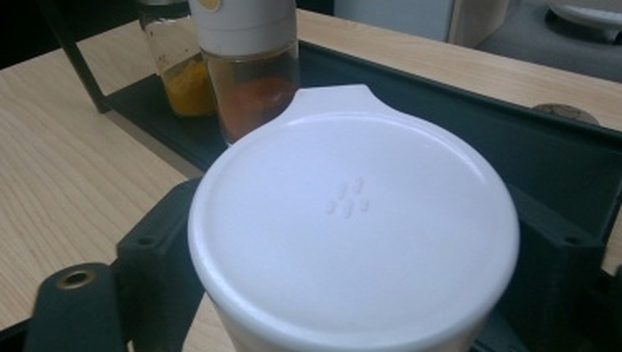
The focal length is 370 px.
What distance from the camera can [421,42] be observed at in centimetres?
41.3

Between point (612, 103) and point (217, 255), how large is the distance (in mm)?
391

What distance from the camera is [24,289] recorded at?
0.685 feet

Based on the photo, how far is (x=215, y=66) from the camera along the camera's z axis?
0.229 metres

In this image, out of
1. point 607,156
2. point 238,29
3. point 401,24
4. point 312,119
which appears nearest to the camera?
point 312,119

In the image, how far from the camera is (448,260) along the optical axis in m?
0.062

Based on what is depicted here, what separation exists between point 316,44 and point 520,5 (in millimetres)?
2264

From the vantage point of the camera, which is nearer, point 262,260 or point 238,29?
point 262,260

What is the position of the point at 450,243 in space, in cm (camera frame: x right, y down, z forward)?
(2.4, 1.2, 6.4)

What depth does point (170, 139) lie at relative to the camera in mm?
303

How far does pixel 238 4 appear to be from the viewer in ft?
0.644

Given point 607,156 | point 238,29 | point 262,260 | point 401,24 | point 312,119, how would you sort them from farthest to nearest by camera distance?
point 401,24
point 607,156
point 238,29
point 312,119
point 262,260

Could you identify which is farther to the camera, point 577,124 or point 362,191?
point 577,124

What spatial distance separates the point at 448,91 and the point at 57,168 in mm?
340

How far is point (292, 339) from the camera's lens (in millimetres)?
53

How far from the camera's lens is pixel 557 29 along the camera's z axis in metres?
1.861

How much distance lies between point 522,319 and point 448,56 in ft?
1.203

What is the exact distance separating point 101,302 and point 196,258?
16 mm

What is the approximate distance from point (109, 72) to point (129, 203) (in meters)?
0.260

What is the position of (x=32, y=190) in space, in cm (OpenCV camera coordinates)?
(-21.5, 1.1, 27.8)

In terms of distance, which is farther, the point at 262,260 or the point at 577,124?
the point at 577,124

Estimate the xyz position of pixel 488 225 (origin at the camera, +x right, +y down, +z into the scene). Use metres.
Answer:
(0.032, 0.009, 0.066)

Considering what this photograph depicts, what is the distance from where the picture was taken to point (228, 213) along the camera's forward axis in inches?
2.72
